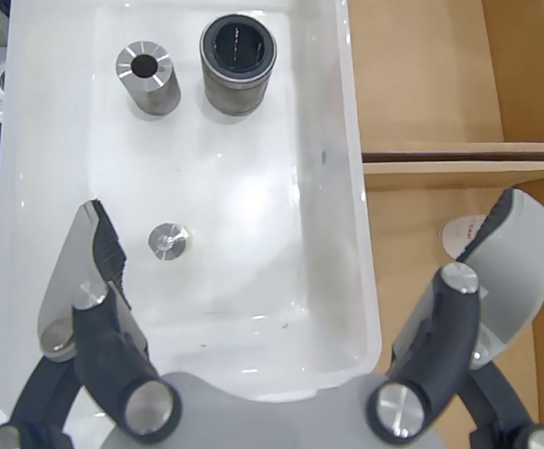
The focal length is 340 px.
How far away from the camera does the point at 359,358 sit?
0.646ft

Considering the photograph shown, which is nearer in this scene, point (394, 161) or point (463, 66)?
point (394, 161)

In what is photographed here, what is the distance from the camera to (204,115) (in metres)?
0.28

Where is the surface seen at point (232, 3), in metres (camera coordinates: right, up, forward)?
(-0.038, 0.197, 0.275)

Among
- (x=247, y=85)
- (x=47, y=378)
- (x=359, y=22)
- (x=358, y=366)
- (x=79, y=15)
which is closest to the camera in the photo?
(x=47, y=378)

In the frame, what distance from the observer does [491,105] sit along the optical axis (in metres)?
0.31

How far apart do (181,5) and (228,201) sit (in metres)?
0.18

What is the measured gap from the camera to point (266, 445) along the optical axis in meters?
0.06

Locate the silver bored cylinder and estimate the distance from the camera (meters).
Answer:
[147,77], 0.225 meters

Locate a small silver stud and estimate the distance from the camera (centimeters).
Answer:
[170, 242], 23.2 centimeters

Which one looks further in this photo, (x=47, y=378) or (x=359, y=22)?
(x=359, y=22)

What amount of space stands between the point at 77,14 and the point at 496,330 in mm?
351

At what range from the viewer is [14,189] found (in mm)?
169

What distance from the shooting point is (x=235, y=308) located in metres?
0.28

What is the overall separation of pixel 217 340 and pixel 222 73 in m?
0.20

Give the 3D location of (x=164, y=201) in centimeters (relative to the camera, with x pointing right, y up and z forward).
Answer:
(-8.8, 1.9, 27.5)

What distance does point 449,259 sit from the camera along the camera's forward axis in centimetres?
30.2

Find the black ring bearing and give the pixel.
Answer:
(238, 63)

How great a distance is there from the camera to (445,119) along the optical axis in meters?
0.30

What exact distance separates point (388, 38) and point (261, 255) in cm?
24.1
